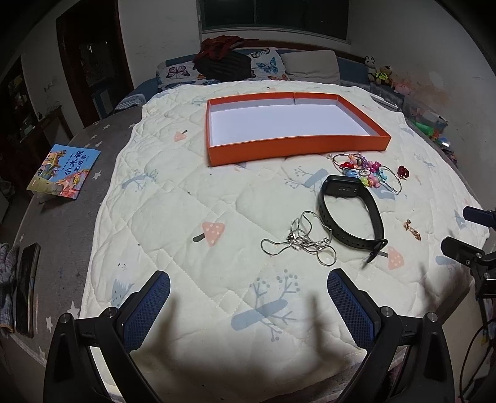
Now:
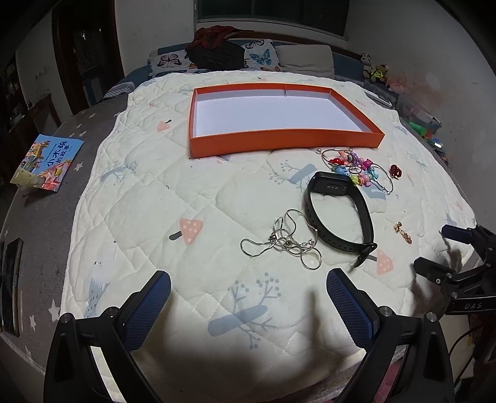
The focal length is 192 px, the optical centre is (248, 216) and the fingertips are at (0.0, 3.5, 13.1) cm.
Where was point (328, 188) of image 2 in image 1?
[340, 190]
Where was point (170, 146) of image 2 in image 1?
[188, 155]
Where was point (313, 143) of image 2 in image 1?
[324, 149]
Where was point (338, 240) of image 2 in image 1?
[351, 238]
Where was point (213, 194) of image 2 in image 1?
[232, 199]
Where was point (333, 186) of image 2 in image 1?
[345, 188]
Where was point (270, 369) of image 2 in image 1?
[290, 361]
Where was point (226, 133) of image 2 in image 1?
[242, 142]
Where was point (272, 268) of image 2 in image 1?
[290, 265]
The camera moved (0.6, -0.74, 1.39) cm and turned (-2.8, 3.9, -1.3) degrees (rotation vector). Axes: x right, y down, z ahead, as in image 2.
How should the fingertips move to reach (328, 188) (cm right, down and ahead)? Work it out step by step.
Same point in image 1: (340, 190)
Lens distortion: small
With the camera's turn undone = (340, 190) rotated by (2.8, -3.9, 1.3) degrees = (326, 183)
Parallax in y = 183 - 188 = -5 px, too small to triangulate
Depth by eye: about 21.6 cm
Right of the camera: about 9.7 cm
Down from the camera: about -3.4 cm
From the fingertips = (right, down, depth) - fingertips = (9.7, -3.4, 21.6) - (0.0, 3.5, 13.1) = (9.7, -6.9, 8.5) cm
Between the fingers? no
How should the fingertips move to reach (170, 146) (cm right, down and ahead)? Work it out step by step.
Same point in image 1: (188, 155)
Lens distortion: too large to triangulate
Depth by eye: about 26.6 cm
Right of the camera: about -12.1 cm
Down from the camera: about -10.8 cm
From the fingertips = (right, down, depth) - fingertips = (-12.1, -10.8, 26.6) - (0.0, 3.5, 13.1) = (-12.1, -14.3, 13.5) cm
Between the fingers? no
